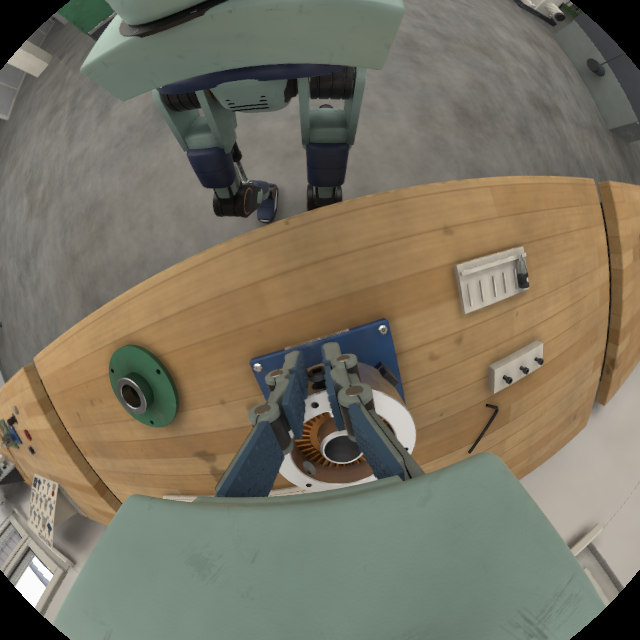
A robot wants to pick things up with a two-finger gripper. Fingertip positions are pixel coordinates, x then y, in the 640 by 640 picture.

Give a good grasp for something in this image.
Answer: [[488, 245], [498, 307]]

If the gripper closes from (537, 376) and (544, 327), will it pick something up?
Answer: No

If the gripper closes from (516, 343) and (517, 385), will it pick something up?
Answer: Yes

